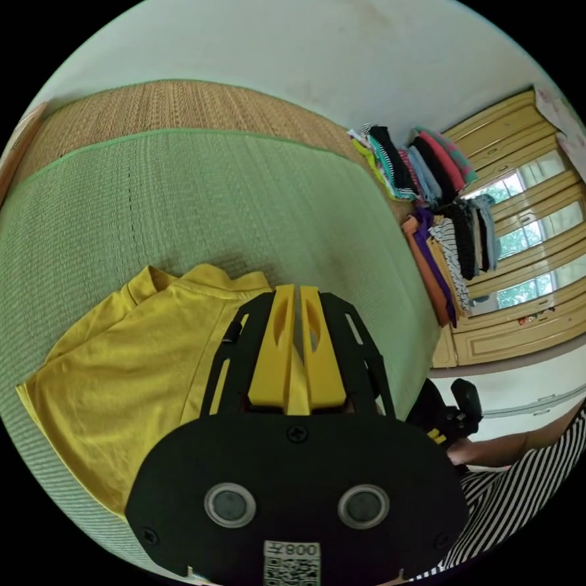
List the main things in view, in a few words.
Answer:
Shirt, woven mats, stacks of folded clothes, wardrobe, gripper, person's arm
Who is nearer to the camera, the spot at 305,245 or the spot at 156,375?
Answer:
The spot at 156,375
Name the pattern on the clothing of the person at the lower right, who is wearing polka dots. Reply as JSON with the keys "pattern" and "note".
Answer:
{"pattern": "stripes", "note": "The clothing has black and white stripes, not polka dots."}
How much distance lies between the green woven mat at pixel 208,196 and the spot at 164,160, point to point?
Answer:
10.3 cm
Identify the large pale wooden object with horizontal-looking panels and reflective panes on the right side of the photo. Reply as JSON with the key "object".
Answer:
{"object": "wardrobe"}
